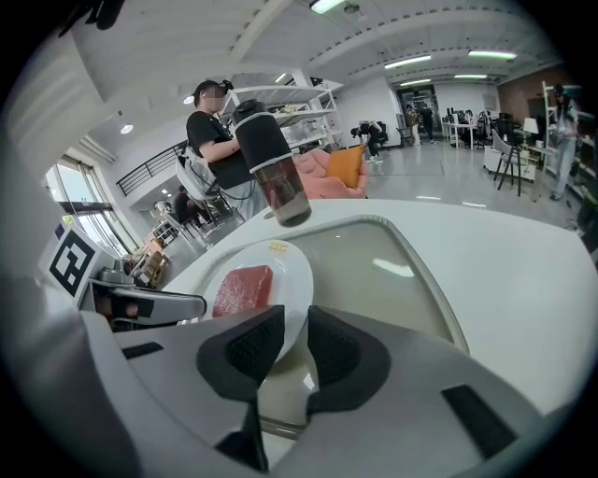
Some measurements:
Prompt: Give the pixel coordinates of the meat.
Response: x=245, y=289

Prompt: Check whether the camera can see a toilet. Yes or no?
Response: no

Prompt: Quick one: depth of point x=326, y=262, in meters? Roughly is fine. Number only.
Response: 0.2

